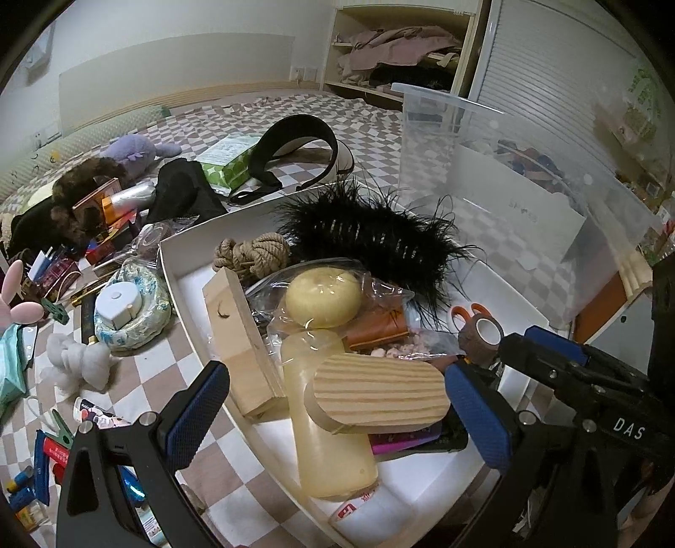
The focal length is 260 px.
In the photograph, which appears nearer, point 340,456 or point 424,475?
point 340,456

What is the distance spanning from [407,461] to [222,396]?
0.469ft

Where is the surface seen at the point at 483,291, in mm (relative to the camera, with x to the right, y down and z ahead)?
(167, 3, 259)

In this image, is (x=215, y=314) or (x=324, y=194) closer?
(x=215, y=314)

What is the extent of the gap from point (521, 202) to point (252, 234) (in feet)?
1.011

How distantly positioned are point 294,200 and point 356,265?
123 mm

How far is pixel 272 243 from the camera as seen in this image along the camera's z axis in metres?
0.228

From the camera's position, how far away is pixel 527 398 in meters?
0.198

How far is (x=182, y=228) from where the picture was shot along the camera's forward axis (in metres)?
0.233

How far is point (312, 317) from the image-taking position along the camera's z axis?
18.3 cm

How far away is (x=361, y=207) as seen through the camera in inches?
9.58

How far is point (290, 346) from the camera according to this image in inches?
7.01

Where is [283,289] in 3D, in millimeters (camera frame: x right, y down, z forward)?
(-43, 0, 214)

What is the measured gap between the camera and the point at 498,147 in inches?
8.09

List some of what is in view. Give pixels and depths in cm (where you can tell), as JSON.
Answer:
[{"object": "white tape measure", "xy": [117, 304], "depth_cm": 17.4}, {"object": "white box", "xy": [185, 295]}, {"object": "clear plastic bin", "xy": [527, 177]}, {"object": "bag", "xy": [324, 297], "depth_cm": 18.5}]

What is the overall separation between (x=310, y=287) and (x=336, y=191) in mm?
113

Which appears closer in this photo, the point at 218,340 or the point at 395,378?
the point at 395,378

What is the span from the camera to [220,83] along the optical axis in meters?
0.833
